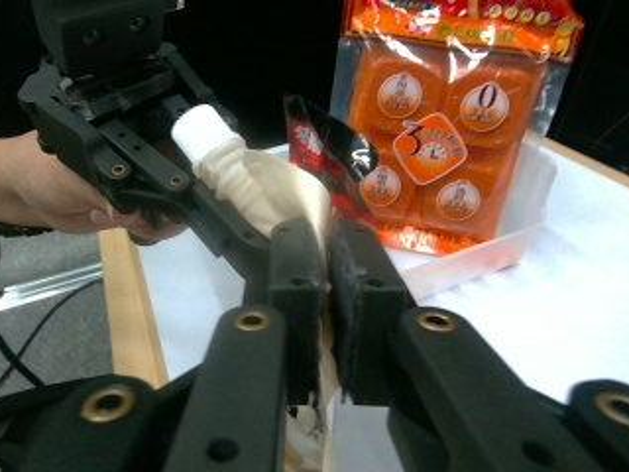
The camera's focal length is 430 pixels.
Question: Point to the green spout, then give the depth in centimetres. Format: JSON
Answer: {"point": null, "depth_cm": null}

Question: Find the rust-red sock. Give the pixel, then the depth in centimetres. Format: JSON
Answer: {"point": null, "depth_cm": null}

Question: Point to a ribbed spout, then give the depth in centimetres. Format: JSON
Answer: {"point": [228, 164], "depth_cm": 14.2}

